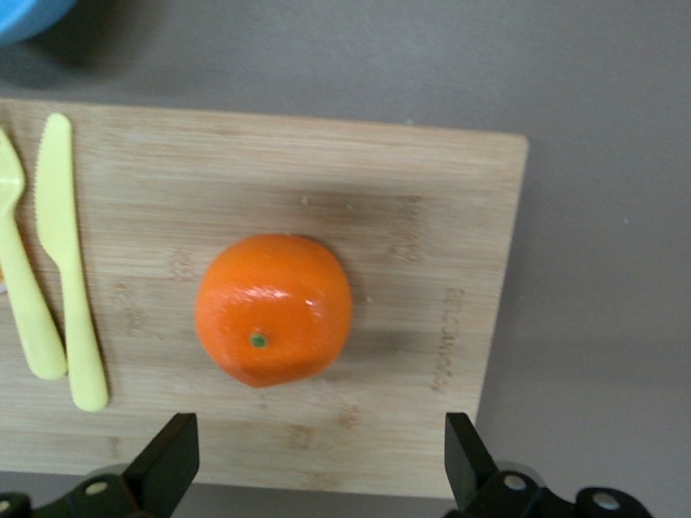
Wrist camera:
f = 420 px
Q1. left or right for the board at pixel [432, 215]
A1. My answer: right.

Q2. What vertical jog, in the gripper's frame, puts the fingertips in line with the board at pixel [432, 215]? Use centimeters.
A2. Move the gripper 8.2 cm up.

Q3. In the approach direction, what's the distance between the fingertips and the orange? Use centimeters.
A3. That'd be 1.8 cm.

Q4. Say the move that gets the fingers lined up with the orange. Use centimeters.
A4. That's 2.1 cm left and 4.1 cm up.

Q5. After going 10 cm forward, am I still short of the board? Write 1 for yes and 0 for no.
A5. 0

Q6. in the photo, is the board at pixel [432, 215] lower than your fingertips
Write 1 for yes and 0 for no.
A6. 0.

